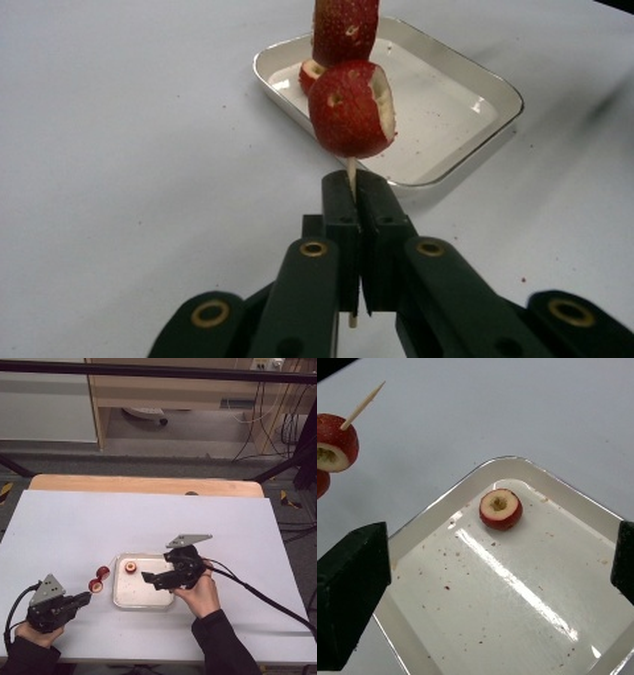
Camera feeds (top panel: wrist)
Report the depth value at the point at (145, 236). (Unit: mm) Around 153 millimeters.
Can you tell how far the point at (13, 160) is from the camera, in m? Close to 0.171 meters.
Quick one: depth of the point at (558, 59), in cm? That's 30.5 centimeters.
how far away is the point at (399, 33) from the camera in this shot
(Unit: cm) I'd say 28.0 centimeters.
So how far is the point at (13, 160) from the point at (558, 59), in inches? It's about 16.7 inches.
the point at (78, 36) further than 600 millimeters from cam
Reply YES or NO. NO
